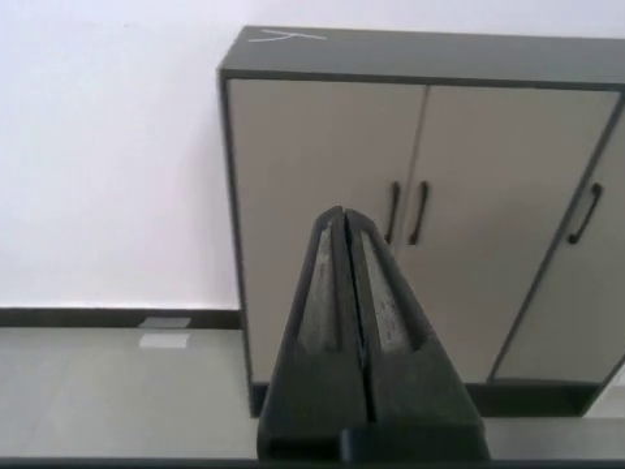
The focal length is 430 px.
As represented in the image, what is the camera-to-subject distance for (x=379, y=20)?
0.608 metres

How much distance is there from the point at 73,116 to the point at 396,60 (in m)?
0.501

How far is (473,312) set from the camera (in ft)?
2.087

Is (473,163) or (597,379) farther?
(597,379)

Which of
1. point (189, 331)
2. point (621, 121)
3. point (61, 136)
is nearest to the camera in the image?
point (621, 121)

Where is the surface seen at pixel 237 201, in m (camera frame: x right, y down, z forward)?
(-0.088, -0.039, 0.501)

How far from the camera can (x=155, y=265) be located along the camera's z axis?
2.765 ft

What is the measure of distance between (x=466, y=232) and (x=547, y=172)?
11.4 cm

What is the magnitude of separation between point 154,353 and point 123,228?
0.942 ft

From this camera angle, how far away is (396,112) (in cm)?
44.7

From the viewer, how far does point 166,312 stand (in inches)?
36.09

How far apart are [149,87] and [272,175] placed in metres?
0.298

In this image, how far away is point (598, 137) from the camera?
0.476 meters

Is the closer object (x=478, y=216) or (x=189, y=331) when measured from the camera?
(x=478, y=216)

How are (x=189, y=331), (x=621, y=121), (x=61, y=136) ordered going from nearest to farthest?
(x=621, y=121)
(x=61, y=136)
(x=189, y=331)

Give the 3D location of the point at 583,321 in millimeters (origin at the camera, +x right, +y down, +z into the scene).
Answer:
(427, 136, 669)

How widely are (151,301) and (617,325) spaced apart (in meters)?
0.860

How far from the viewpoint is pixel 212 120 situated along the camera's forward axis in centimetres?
67.2

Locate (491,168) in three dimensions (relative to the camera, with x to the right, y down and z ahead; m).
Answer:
(0.205, -0.076, 0.491)

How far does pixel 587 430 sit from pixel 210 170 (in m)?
0.892

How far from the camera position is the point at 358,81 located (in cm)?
42.9

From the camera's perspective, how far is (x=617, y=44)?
61.3 centimetres
